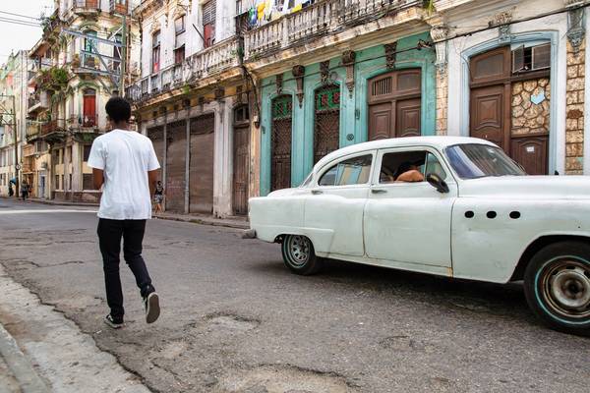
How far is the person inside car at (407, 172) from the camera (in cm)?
490.2
